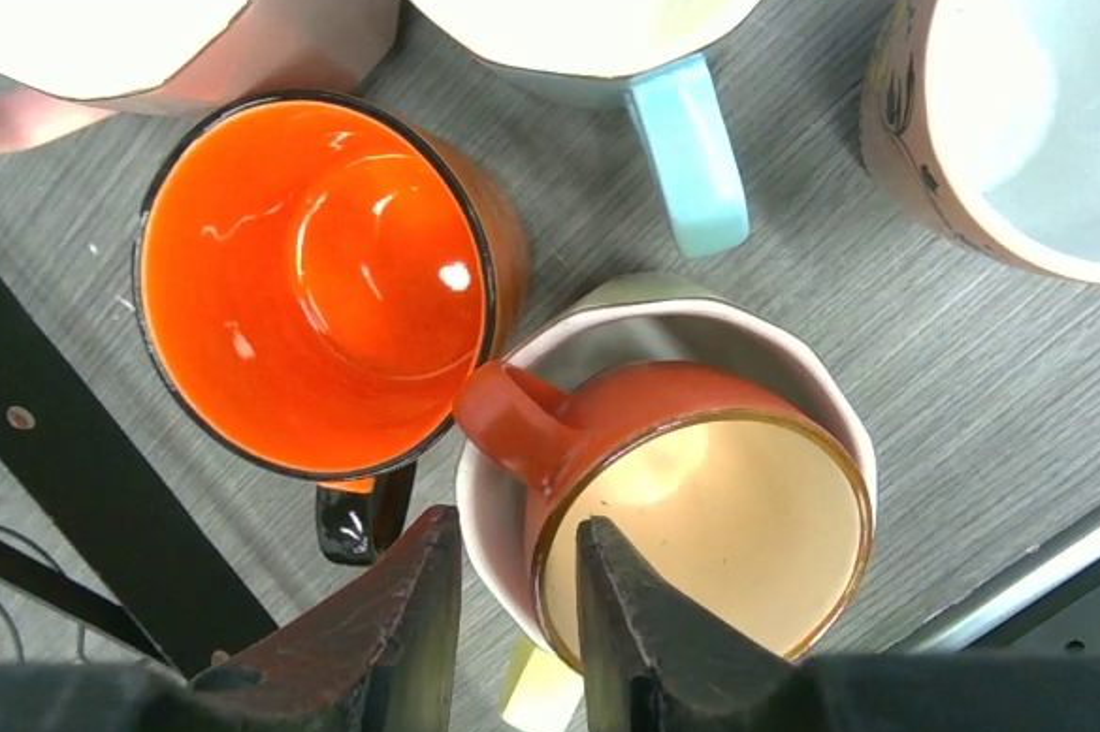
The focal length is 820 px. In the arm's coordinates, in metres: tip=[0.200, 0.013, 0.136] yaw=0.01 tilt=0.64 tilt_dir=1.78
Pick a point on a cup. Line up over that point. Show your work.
Cup: at (162, 44)
Where the gripper would land: (516, 533)
Gap right in the picture ≈ -0.067 m
Gap up in the picture ≈ 0.088 m
Picture right, in the arm's axes = (cos(yaw), sin(yaw)) = (cos(0.01), sin(0.01)) = (1.000, 0.010)
Picture up, in the arm's axes = (-sin(yaw), cos(yaw)) = (-0.010, 1.000)
Move = gap right × picture right + gap up × picture up = -0.067 × (1.000, 0.010) + 0.088 × (-0.010, 1.000) = (-0.068, 0.087) m
Target = tip + move = (0.200, 0.013) + (-0.068, 0.087) = (0.132, 0.100) m
Length of the move = √((-0.068)² + 0.087²) = 0.110 m
Already lined up (within 0.02 m)? 0.110 ≥ 0.02, so no
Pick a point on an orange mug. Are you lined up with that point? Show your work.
Orange mug: at (334, 266)
Where the gripper would land: (516, 533)
Gap right in the picture ≈ -0.079 m
Gap up in the picture ≈ 0.043 m
Picture right, in the arm's axes = (cos(yaw), sin(yaw)) = (cos(0.01), sin(0.01)) = (1.000, 0.010)
Picture up, in the arm's axes = (-sin(yaw), cos(yaw)) = (-0.010, 1.000)
Move = gap right × picture right + gap up × picture up = -0.079 × (1.000, 0.010) + 0.043 × (-0.010, 1.000) = (-0.079, 0.042) m
Target = tip + move = (0.200, 0.013) + (-0.079, 0.042) = (0.121, 0.055) m
Length of the move = √((-0.079)² + 0.042²) = 0.089 m
Lined up (within 0.02 m)? 0.089 ≥ 0.02, so no
